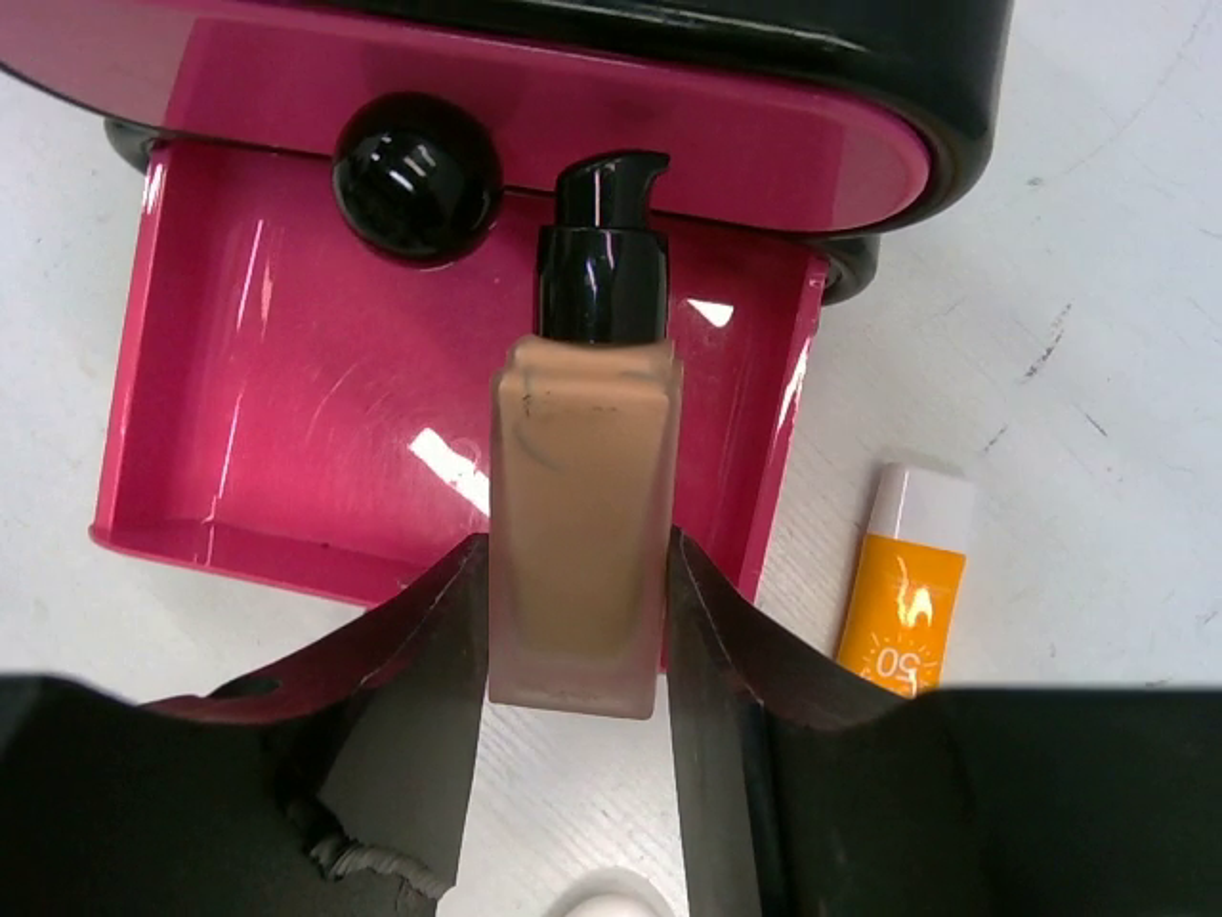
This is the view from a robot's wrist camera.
Question: How far does the camera sit from the round black knob at (417, 167)? A rough figure will do.
Answer: About 13 centimeters.

Question: will need to grip the round black knob at (417, 167), how wide is it
A rough figure will do.
Answer: About 3 centimeters.

Question: Before I do anything, I need to know how wide the tan bottle at (587, 390) is. A rough figure will do.
Answer: About 3 centimeters.

Question: What's your best estimate of how long the tan bottle at (587, 390) is? A rough figure will do.
Answer: About 11 centimeters.

Question: Say the depth of the tan bottle at (587, 390). A rough figure will do.
Answer: About 13 centimeters.

